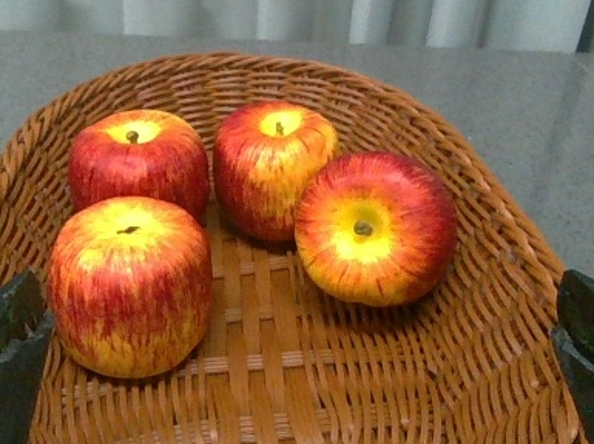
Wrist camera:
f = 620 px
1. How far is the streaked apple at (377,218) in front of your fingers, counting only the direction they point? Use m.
0.133 metres
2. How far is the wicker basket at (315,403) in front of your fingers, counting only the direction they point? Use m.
0.089 metres
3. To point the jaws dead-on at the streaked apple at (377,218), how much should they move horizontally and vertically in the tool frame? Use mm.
52 millimetres to the right, 85 millimetres down
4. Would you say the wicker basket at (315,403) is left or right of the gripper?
right
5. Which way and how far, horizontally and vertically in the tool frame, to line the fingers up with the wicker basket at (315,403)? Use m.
0.024 metres to the right, 0.145 metres down
